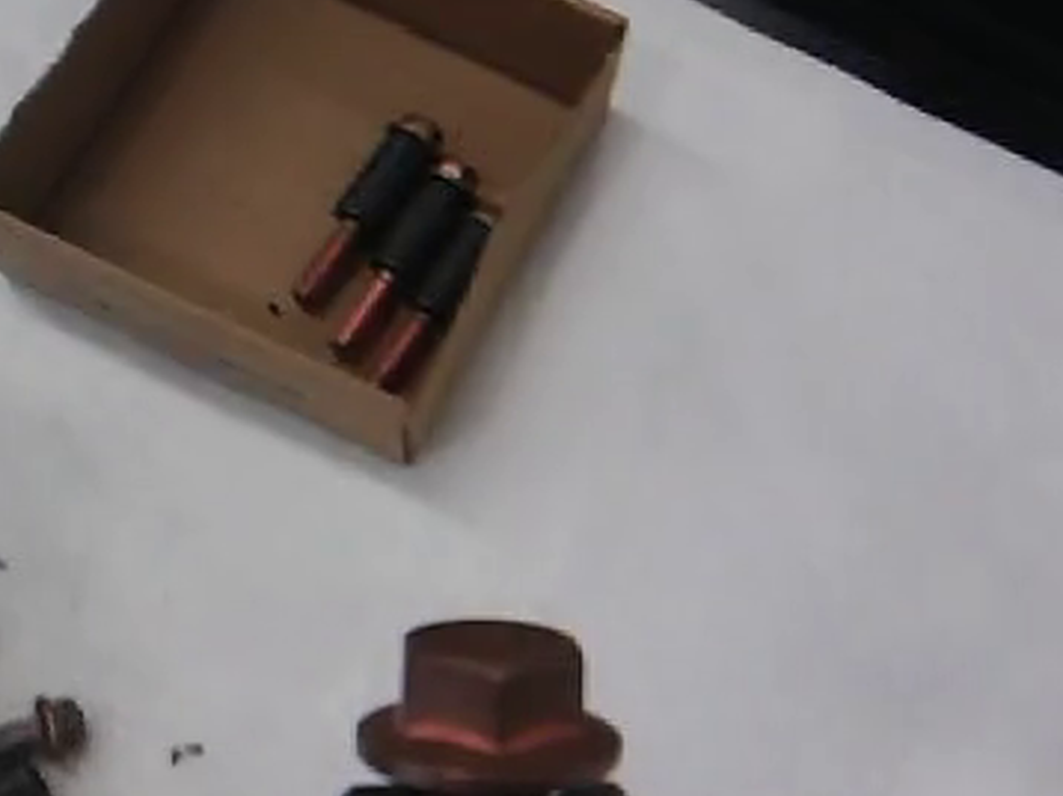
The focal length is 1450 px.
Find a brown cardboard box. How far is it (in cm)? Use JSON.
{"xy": [274, 16], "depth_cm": 52.5}
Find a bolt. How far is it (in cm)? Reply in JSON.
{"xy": [51, 735], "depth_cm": 43.1}
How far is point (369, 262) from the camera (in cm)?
48.4
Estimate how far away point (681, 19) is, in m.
0.534
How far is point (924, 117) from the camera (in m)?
0.526
